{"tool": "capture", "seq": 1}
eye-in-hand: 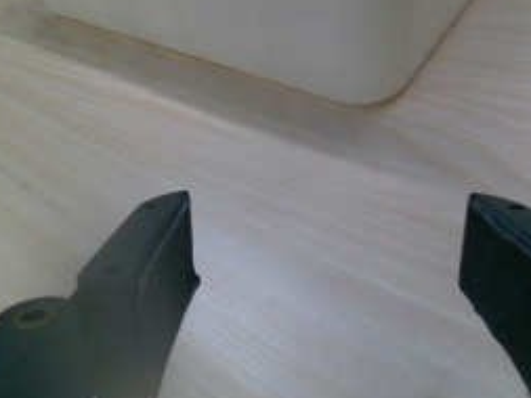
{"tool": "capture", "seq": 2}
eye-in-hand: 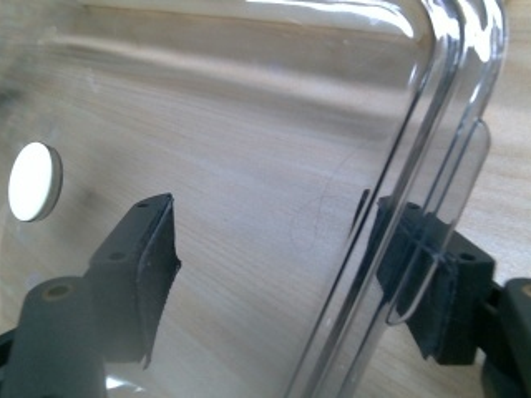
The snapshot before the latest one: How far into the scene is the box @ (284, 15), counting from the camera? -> 0.187 m.
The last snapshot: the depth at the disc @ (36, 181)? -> 0.197 m.
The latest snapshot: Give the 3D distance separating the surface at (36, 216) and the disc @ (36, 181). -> 0.022 m.
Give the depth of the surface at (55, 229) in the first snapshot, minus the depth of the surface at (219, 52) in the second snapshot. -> 0.028 m.
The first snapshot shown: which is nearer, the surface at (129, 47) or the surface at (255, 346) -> The surface at (255, 346).
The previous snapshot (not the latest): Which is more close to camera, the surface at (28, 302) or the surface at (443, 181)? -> The surface at (28, 302).
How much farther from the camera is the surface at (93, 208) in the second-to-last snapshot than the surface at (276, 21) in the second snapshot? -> 0.042 m.
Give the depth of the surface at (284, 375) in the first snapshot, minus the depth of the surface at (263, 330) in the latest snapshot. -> 0.028 m.
